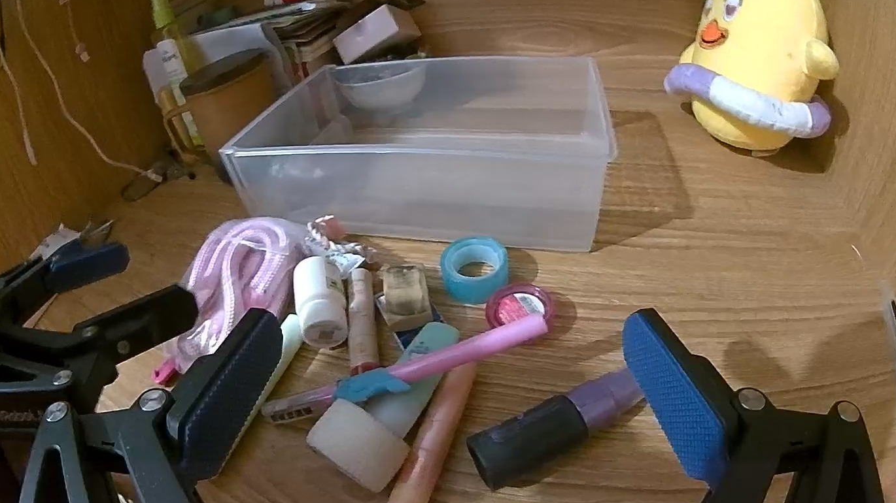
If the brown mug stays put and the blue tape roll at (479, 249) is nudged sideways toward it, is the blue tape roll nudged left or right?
Left.
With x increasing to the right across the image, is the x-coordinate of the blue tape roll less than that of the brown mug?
No.
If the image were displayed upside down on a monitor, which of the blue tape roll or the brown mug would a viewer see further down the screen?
The brown mug.
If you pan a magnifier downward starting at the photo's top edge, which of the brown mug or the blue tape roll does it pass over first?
The brown mug.
